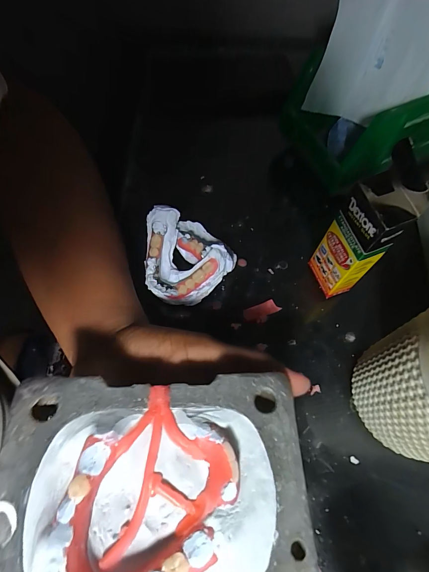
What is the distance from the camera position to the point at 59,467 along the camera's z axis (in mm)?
122

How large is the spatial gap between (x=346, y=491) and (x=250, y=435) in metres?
0.129

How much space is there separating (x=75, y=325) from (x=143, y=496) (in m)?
0.125

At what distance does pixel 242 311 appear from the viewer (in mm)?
261

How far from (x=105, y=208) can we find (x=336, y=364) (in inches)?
9.84

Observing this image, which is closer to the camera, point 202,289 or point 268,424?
point 268,424

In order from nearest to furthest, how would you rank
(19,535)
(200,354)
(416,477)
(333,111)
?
(19,535) → (200,354) → (416,477) → (333,111)

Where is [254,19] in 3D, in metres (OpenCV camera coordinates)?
(0.049, -0.318, 0.391)

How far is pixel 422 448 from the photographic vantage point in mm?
166

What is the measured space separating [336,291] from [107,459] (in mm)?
214

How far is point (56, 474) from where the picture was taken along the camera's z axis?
120 millimetres

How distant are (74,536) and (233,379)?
8.6cm

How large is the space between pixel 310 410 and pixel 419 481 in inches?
3.46

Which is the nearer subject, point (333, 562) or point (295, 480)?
point (295, 480)

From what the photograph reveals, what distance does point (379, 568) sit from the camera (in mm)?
183

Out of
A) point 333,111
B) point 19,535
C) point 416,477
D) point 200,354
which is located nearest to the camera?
point 19,535

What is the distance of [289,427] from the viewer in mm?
138

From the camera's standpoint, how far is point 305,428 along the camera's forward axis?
0.728 feet

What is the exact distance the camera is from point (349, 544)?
0.622 ft

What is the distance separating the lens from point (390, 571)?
0.182 m

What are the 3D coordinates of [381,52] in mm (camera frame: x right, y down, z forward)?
(149, -206, 284)

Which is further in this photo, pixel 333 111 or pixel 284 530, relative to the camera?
pixel 333 111

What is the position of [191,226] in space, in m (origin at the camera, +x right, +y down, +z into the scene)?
(-0.021, -0.054, 0.286)
